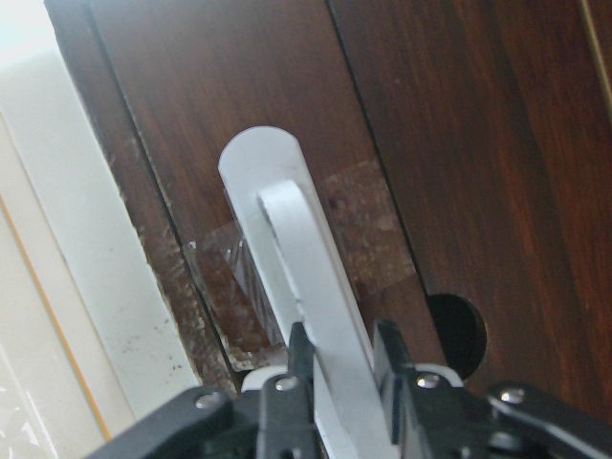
more distant: the point at (190, 174) or the handle at (297, 257) = the point at (190, 174)
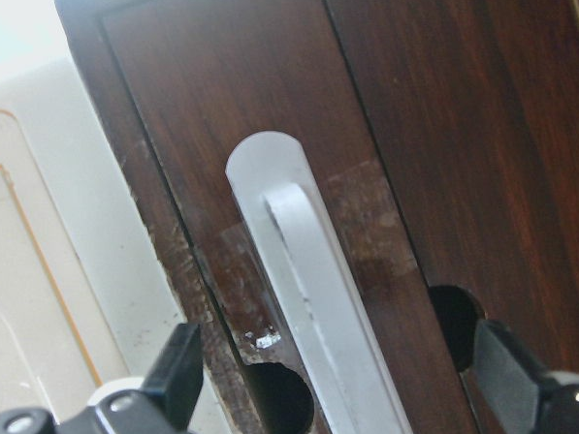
more distant: the white handle at (316, 299) or the drawer at (423, 124) = the drawer
